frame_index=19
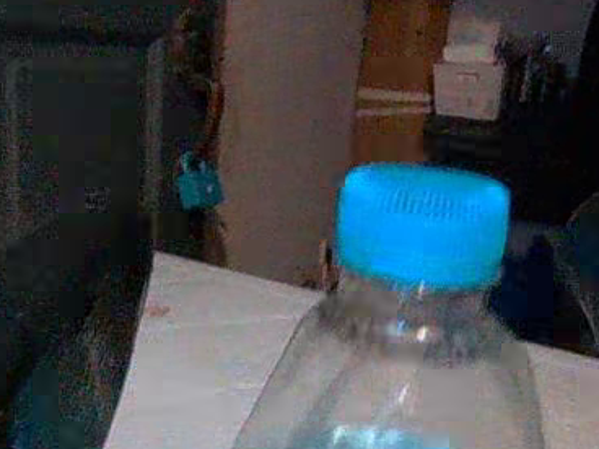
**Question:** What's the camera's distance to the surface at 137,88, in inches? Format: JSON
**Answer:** {"answer_in": 32.8}

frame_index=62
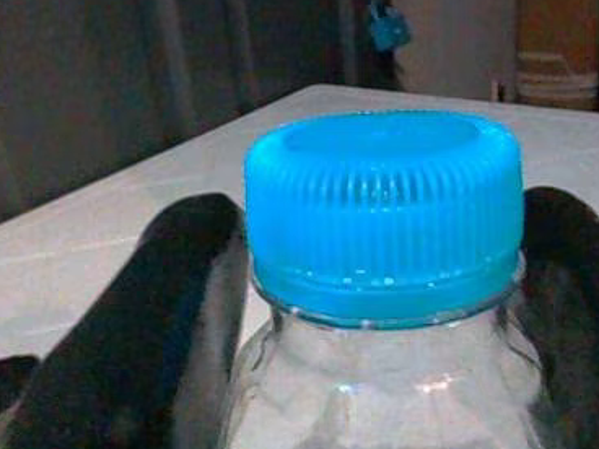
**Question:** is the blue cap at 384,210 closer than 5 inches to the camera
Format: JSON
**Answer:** {"answer": true}

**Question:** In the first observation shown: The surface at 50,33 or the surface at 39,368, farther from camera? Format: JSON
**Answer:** {"answer": "surface at 50,33"}

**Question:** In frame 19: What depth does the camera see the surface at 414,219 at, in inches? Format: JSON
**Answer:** {"answer_in": 4.2}

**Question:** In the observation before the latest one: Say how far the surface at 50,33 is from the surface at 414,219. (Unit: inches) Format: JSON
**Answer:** {"answer_in": 26.7}

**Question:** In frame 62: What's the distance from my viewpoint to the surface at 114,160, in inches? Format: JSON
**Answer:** {"answer_in": 26.4}

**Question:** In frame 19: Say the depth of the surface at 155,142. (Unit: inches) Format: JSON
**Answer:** {"answer_in": 34.0}

